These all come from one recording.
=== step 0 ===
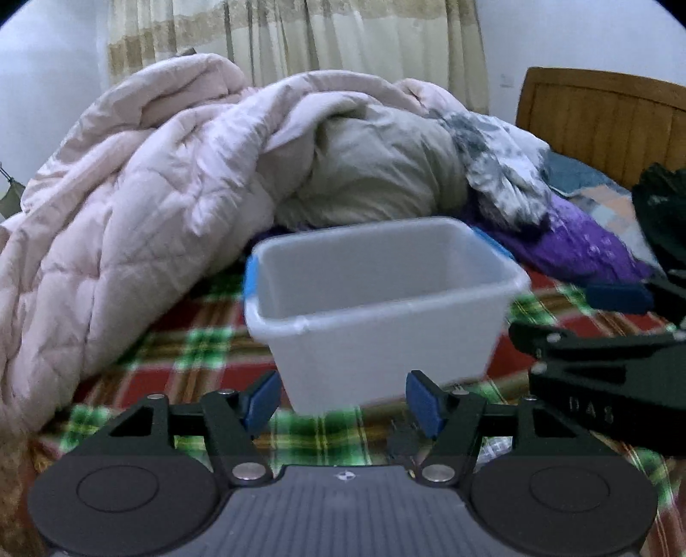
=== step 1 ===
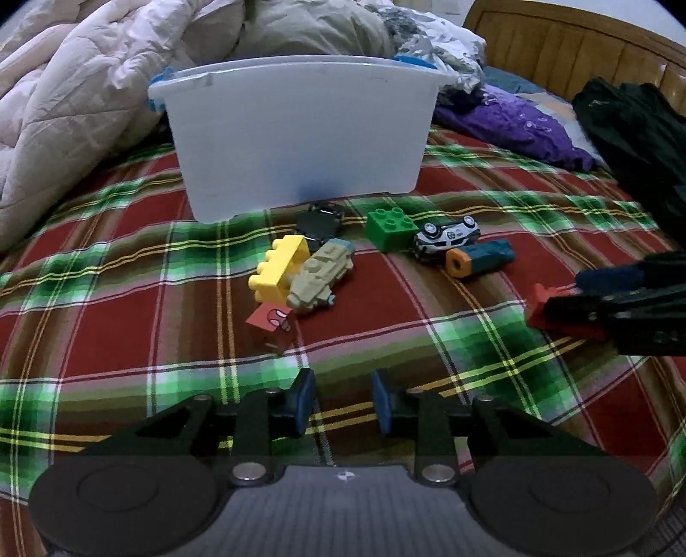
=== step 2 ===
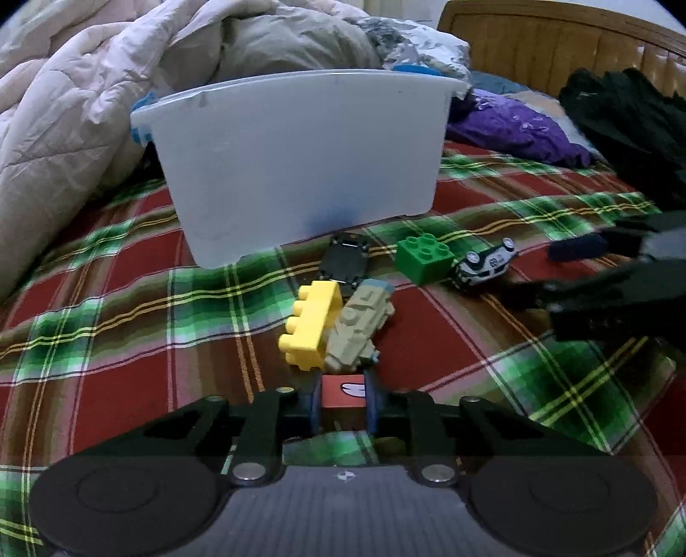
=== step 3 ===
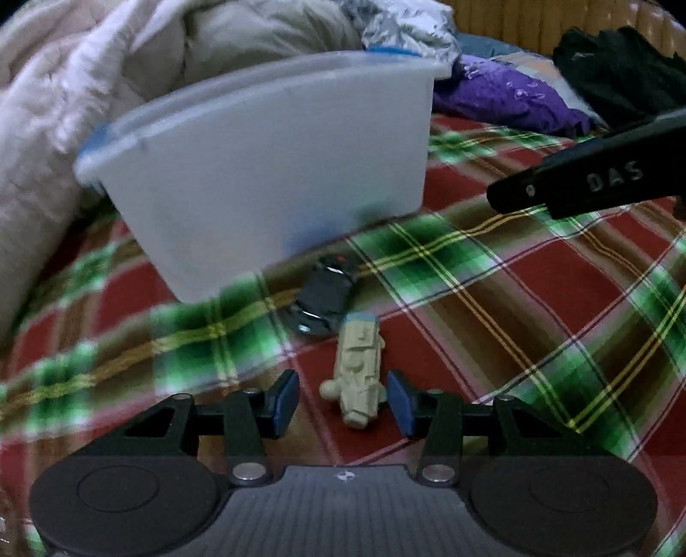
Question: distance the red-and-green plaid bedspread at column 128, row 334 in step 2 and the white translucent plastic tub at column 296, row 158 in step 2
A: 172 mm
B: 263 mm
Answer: A

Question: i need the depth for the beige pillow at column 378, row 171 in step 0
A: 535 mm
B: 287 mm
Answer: A

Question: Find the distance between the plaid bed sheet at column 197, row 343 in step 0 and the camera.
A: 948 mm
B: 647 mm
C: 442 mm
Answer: C

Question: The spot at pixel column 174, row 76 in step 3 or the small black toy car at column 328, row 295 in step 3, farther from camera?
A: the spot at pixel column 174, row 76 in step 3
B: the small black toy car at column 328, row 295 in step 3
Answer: A

